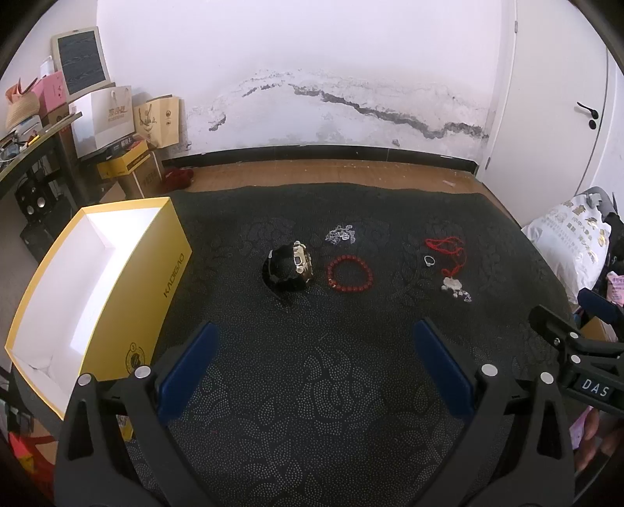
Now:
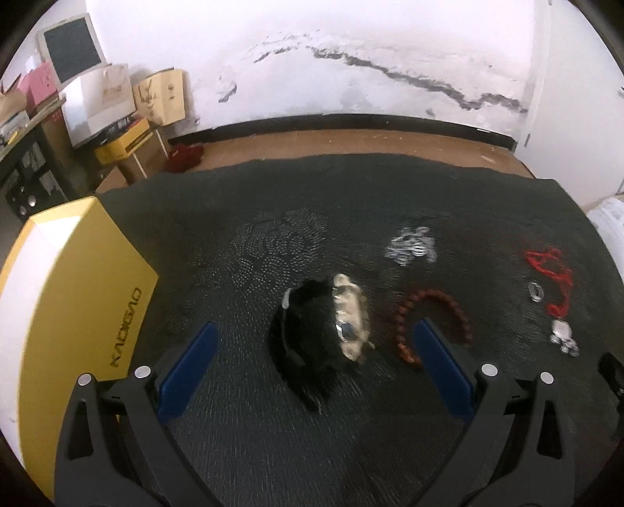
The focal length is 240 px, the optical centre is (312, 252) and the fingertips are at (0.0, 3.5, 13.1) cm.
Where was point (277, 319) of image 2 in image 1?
[265, 265]
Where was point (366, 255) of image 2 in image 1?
[314, 239]
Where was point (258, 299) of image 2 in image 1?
[255, 260]
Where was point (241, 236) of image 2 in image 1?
[244, 231]
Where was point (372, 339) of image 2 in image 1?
[315, 276]
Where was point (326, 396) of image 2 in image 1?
[290, 304]
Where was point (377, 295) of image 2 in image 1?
[318, 259]
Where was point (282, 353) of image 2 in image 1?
[268, 277]
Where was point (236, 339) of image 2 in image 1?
[242, 279]
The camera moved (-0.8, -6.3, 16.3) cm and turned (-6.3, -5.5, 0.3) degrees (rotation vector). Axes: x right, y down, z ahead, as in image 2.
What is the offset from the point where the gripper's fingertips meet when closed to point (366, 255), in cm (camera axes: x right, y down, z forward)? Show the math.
Match in image 1: (314, 239)
Lens distortion: small
Without the rotation = (314, 239) rotated by (6.3, 5.5, -0.3) degrees = (337, 212)
Shift in y = 212 − 255 = -43 px
Pixels from centre = 212 − 252 = -40 px
Depth = (focal length × move down − pixels from centre × move ahead) ÷ shift = (240 × (-6.3) − (-40) × 16.3) ÷ (-43) = (-1512 − (-652)) ÷ (-43) = -860 ÷ (-43) = 20.0 cm
Right of the camera = (x − centre x) × depth ÷ focal length = (366 − 312) × 20.0 ÷ 240 = 4.5 cm
Down from the camera = (y − centre y) × depth ÷ focal length = (255 − 252) × 20.0 ÷ 240 = 0.2 cm
From the fingertips = (right, down, depth) − fingertips = (4.5, 0.2, 20.0) − (0.0, 3.5, 13.1) = (4.5, -3.3, 6.9) cm
Between the fingers? no
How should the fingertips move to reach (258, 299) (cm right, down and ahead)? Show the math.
Match in image 1: (255, 260)
Lens distortion: small
Without the rotation = (255, 260) rotated by (6.3, 5.5, -0.3) degrees = (279, 234)
Shift in y = 234 − 299 = -65 px
Pixels from centre = 234 − 252 = -18 px
Depth = (focal length × move down − pixels from centre × move ahead) ÷ shift = (240 × (-6.3) − (-18) × 16.3) ÷ (-65) = (-1512 − (-293.4)) ÷ (-65) = -1218.6 ÷ (-65) = 18.7 cm
Right of the camera ≈ -4.4 cm
Down from the camera ≈ 3.8 cm
From the fingertips = (right, down, depth) − fingertips = (-4.4, 3.8, 18.7) − (0.0, 3.5, 13.1) = (-4.4, 0.3, 5.6) cm
Between the fingers? no
